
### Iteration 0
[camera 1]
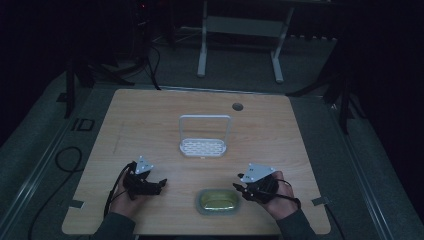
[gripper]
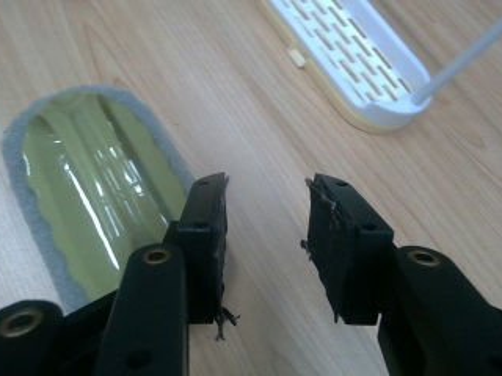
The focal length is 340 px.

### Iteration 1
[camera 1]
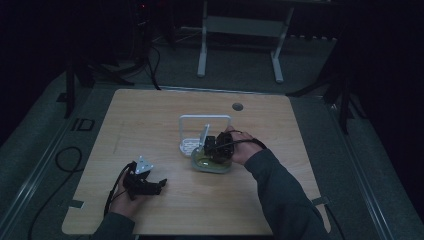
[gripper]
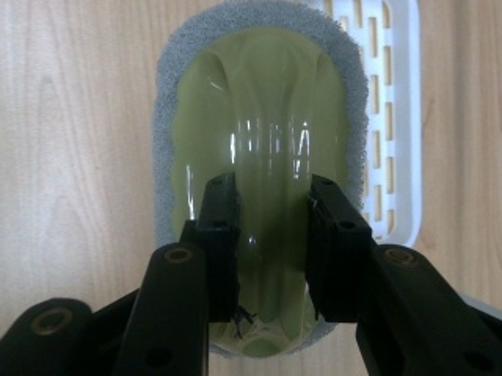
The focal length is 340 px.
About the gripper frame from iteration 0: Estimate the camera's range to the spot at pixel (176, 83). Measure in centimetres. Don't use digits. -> twenty-two centimetres
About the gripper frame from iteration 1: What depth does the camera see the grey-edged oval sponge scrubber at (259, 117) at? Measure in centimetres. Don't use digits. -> nine centimetres
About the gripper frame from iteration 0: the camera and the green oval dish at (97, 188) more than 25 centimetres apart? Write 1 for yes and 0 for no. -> 0
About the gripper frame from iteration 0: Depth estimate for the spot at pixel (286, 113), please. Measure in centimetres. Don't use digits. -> twenty-four centimetres
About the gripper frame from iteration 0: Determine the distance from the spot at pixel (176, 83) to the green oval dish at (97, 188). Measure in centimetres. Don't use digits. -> ten centimetres
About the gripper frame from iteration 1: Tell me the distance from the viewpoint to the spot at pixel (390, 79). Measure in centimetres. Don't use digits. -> twenty centimetres
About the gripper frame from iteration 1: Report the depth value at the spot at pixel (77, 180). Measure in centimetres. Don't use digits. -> seventeen centimetres
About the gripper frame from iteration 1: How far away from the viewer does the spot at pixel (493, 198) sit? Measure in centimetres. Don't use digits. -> twenty-four centimetres
